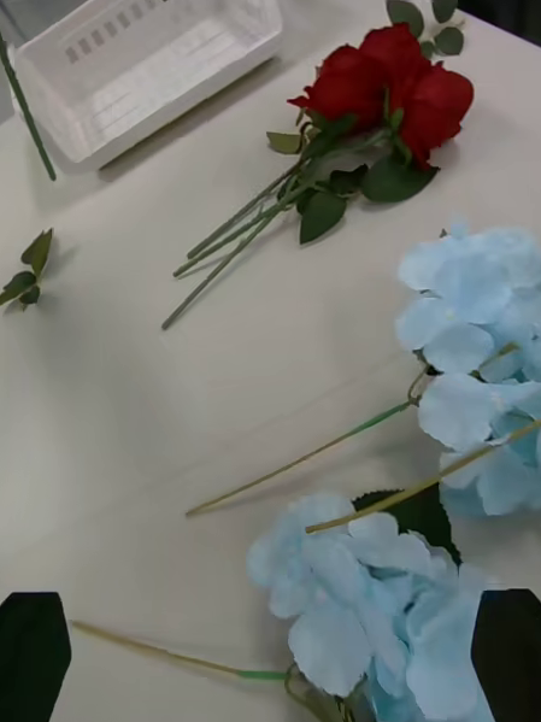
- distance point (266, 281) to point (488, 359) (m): 0.24
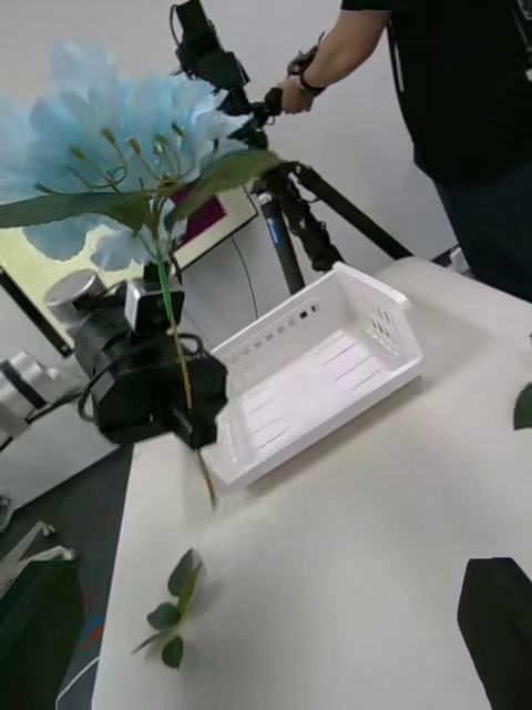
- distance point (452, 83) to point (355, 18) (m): 0.19
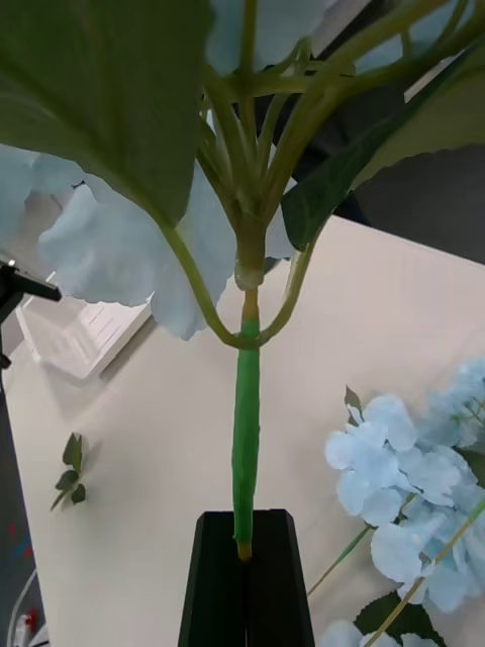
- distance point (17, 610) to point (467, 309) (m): 1.96
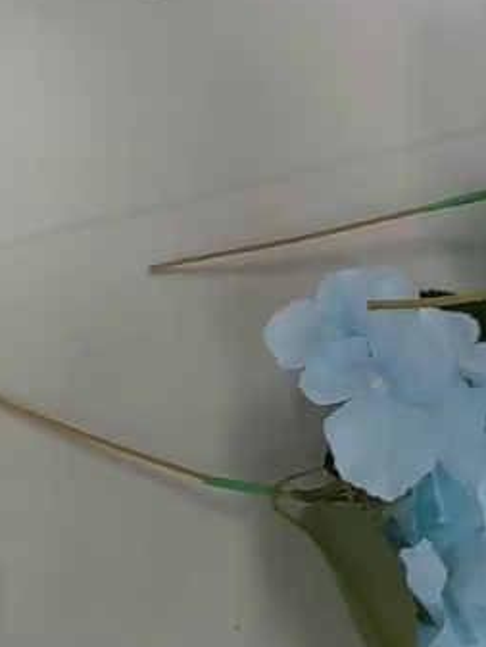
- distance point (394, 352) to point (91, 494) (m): 0.16
